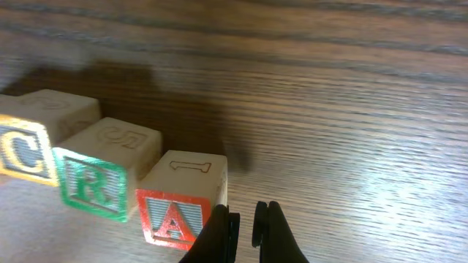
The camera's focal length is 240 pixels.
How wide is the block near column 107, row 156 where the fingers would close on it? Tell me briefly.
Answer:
About 1.4 in.
